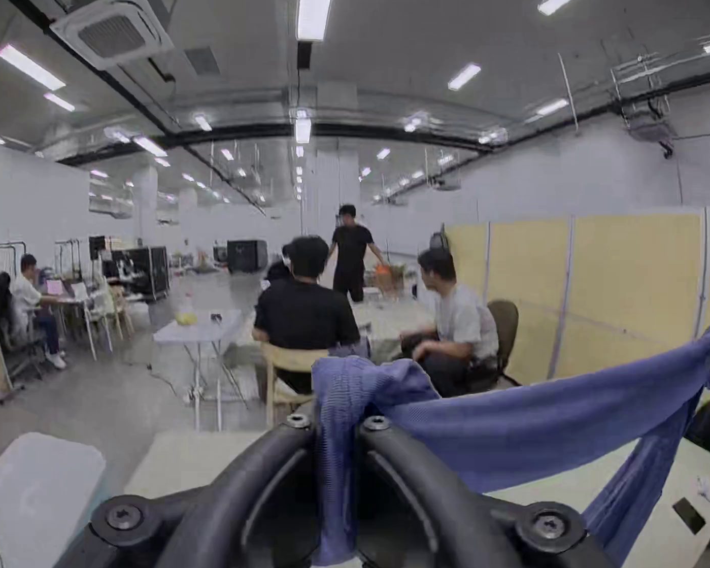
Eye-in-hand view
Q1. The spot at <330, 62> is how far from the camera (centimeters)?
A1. 520.1 centimeters

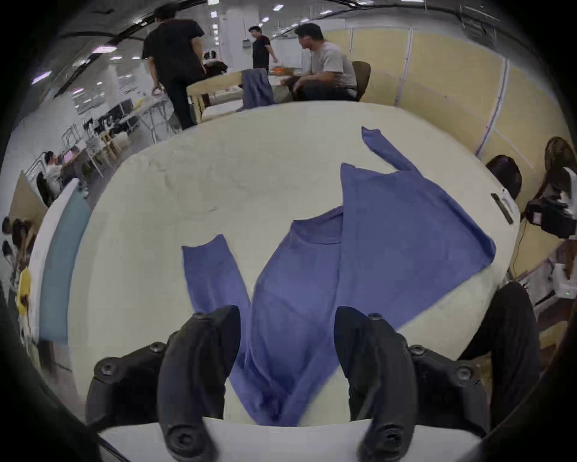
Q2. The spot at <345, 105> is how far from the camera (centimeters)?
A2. 76.3 centimeters

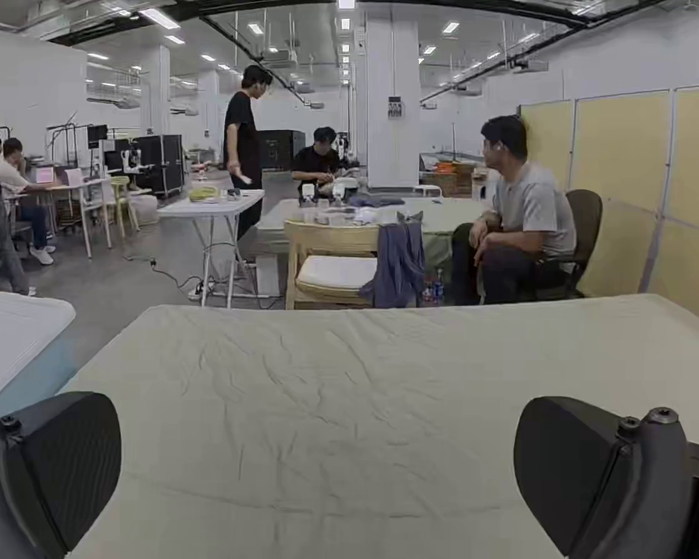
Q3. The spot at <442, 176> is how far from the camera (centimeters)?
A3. 625.4 centimeters

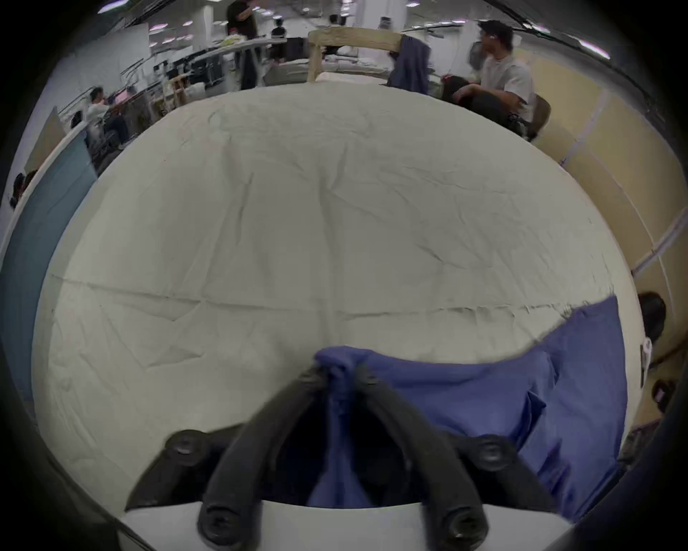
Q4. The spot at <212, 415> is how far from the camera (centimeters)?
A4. 9.1 centimeters

